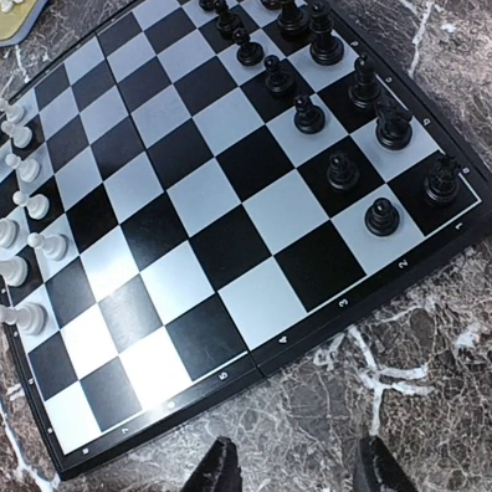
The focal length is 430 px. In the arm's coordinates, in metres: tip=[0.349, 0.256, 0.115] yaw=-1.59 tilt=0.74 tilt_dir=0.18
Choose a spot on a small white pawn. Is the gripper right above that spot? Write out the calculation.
Small white pawn: at (13, 270)
Where the gripper would land: (336, 409)
Gap right in the picture ≈ -0.189 m
Gap up in the picture ≈ 0.068 m
Picture right, in the arm's axes = (cos(yaw), sin(yaw)) = (cos(-1.59), sin(-1.59)) = (-0.019, -1.000)
Picture up, in the arm's axes = (-sin(yaw), cos(yaw)) = (1.000, -0.019)
Move = gap right × picture right + gap up × picture up = -0.189 × (-0.019, -1.000) + 0.068 × (1.000, -0.019) = (0.072, 0.188) m
Goal = tip + move = (0.349, 0.256) + (0.072, 0.188) = (0.421, 0.444) m
Distance to move = √(0.072² + 0.188²) = 0.201 m
Lined up (within 0.02 m)? 0.201 ≥ 0.02, so no
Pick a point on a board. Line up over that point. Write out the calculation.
Board: at (216, 259)
Where the gripper would land: (336, 409)
Gap right in the picture ≈ -0.054 m
Gap up in the picture ≈ 0.072 m
Picture right, in the arm's axes = (cos(yaw), sin(yaw)) = (cos(-1.59), sin(-1.59)) = (-0.019, -1.000)
Picture up, in the arm's axes = (-sin(yaw), cos(yaw)) = (1.000, -0.019)
Move = gap right × picture right + gap up × picture up = -0.054 × (-0.019, -1.000) + 0.072 × (1.000, -0.019) = (0.073, 0.053) m
Goal = tip + move = (0.349, 0.256) + (0.073, 0.053) = (0.422, 0.309) m
Distance to move = √(0.073² + 0.053²) = 0.090 m
Lined up already (within 0.02 m)? 0.090 ≥ 0.02, so no
